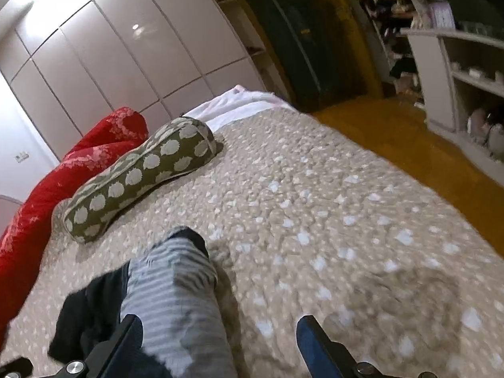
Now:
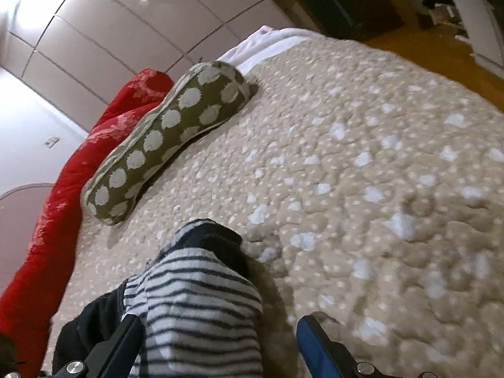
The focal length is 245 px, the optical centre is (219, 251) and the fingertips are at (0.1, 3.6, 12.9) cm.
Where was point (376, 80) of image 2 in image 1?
[308, 152]
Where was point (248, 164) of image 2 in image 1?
[210, 204]
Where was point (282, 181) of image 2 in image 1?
[233, 215]
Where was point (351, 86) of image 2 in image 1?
[289, 156]
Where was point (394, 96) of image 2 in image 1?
[315, 165]
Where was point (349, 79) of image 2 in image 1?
[290, 150]
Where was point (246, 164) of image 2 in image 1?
[208, 204]
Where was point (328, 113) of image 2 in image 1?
[269, 174]
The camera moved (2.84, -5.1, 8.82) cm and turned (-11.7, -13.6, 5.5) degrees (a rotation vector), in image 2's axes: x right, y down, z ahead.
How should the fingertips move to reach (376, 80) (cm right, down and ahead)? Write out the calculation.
Same point in image 1: (308, 152)
Lens distortion: too large to triangulate
Depth by eye ≈ 14.8 cm
Right of the camera ≈ 14.4 cm
Down from the camera ≈ -15.7 cm
Offset = (right, down, depth) - fingertips = (14.4, -15.7, 14.8) - (0.1, 3.6, 12.9) = (14.3, -19.3, 1.9) cm
Would the fingertips close on that exact spot? no
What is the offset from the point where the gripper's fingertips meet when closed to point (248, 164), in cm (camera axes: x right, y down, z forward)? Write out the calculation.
Same point in image 1: (210, 204)
Lens distortion: too large to triangulate
Depth by eye ≈ 23.8 cm
Right of the camera ≈ 2.9 cm
Down from the camera ≈ -8.9 cm
Offset = (right, down, depth) - fingertips = (2.9, -8.9, 23.8) - (0.1, 3.6, 12.9) = (2.8, -12.5, 10.9) cm
Would the fingertips close on that exact spot? no
